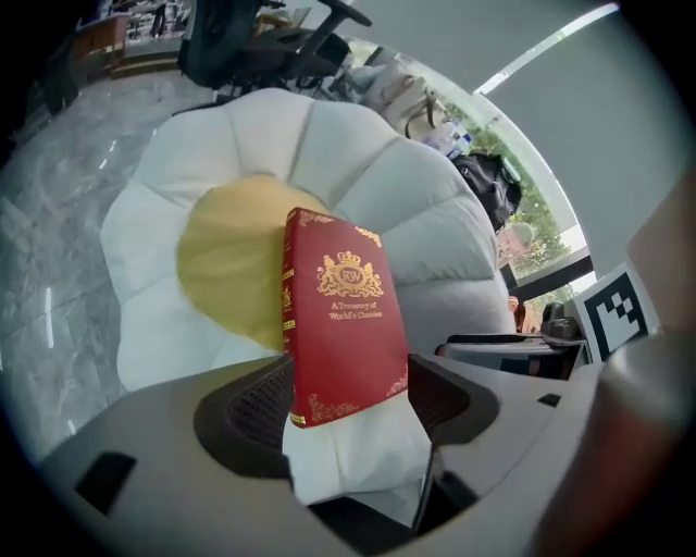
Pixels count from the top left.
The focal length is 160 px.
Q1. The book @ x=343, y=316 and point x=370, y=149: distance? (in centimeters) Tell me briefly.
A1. Somewhere around 39.8 cm.

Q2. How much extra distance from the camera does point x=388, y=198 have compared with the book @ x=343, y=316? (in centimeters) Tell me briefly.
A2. Just about 18.3 cm.

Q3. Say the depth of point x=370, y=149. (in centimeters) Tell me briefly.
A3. Around 34.8 cm.

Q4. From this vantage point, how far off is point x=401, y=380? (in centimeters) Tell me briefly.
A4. It's roughly 19.6 cm from the lens.

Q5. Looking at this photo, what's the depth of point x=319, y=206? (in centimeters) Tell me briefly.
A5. Maybe 34.6 cm.

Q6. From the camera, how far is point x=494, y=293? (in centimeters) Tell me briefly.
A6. 27.4 cm, roughly.

